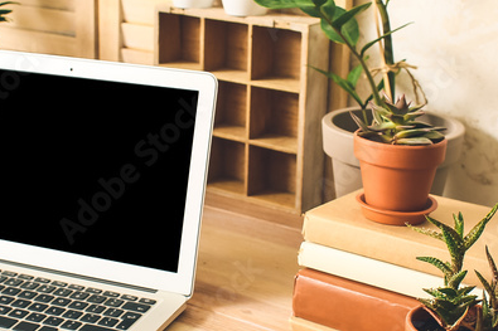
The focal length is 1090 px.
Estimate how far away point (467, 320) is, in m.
0.878
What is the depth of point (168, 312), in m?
1.026
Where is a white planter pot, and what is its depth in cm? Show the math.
Position in the image: (351, 164)
Edge pixels: (324, 149), (459, 151)
Size in the image = √((459 − 324)² + (151 − 149)²) = 135 px
Real size ≈ 14.9 cm
Depth = focal length × real size / size in the image = 1090 × 14.9 / 135 = 120.3 cm
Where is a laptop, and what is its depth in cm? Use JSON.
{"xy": [35, 232], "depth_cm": 110.1}
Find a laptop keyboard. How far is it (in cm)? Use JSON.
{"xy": [14, 300], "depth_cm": 104.4}
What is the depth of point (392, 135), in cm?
99.9
